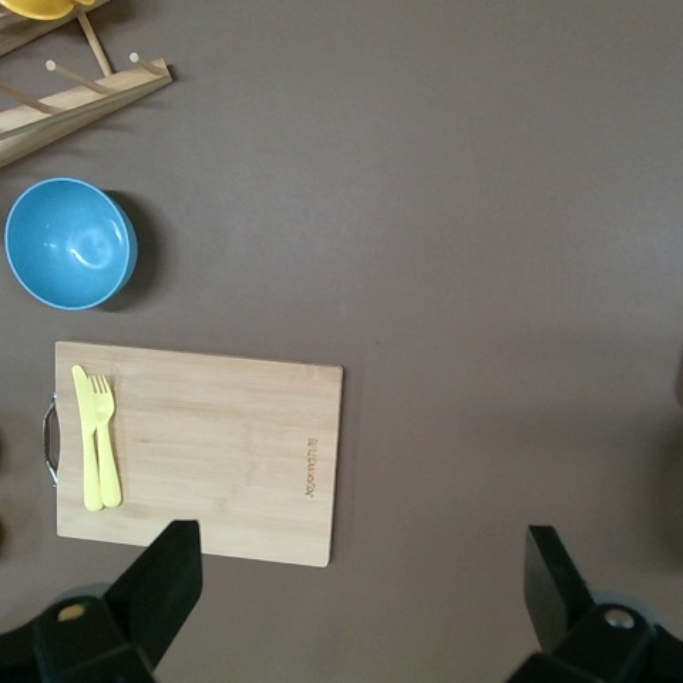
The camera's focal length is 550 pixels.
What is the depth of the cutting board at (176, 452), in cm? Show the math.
Real size: about 32.3 cm
Edges: (60, 442), (335, 466)
Size in the image = sqrt((335 - 60)^2 + (466 - 442)^2) = 276 px
Depth = focal length * real size / size in the image = 550 * 32.3 / 276 = 64.4 cm
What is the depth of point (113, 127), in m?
0.596
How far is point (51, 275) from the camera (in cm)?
58.8
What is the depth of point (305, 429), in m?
0.617
